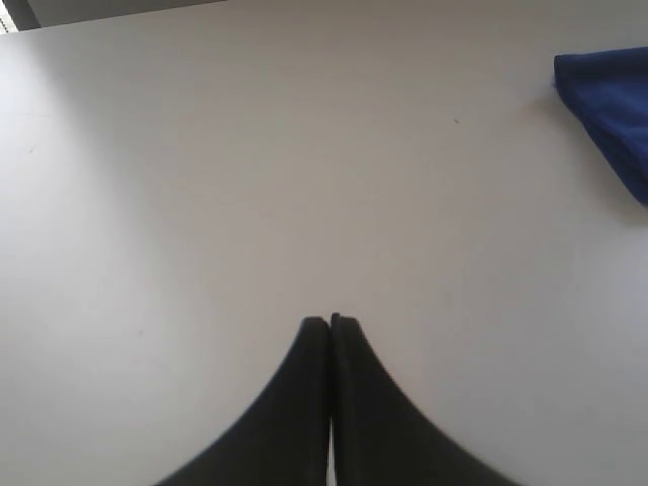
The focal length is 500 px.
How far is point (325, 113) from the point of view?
42.5cm

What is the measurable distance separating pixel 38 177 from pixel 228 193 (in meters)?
0.16

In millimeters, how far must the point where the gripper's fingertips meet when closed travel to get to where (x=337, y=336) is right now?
17

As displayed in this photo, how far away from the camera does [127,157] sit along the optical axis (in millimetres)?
406

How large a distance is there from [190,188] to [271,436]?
0.32m

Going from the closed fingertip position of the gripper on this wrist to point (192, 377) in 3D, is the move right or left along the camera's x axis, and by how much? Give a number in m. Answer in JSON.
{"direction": "left", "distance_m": 0.067}

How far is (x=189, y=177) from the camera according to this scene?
37.8 centimetres

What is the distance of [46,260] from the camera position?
1.069 ft

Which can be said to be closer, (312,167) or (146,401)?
(146,401)

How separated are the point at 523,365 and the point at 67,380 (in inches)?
8.96

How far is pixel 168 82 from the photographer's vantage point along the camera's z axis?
50.0cm

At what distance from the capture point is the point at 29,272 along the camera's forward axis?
31.8 cm

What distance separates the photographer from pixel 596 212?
0.31m

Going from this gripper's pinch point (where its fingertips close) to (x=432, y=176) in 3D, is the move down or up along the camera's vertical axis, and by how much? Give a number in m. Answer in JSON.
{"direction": "up", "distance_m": 0.062}

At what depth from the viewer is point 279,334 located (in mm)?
265

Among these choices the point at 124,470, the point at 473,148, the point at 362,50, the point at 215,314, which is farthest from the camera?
the point at 362,50

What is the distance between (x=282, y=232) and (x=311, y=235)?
0.063 feet

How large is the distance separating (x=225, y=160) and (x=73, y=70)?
0.898 feet

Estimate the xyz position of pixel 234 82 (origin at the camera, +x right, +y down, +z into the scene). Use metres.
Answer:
(-0.085, -0.134, 0.485)

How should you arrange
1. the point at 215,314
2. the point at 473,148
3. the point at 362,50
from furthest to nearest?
1. the point at 362,50
2. the point at 473,148
3. the point at 215,314

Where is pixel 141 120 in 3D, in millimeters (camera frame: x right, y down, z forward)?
(-162, -89, 447)

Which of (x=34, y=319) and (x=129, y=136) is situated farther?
(x=129, y=136)

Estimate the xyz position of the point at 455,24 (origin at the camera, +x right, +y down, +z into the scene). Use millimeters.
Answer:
(139, -206, 528)

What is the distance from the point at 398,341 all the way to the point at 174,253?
153 millimetres

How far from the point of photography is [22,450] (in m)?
0.23

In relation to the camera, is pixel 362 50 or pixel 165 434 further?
pixel 362 50

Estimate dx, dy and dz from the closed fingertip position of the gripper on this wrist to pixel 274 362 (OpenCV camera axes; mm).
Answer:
(-26, 40, 133)
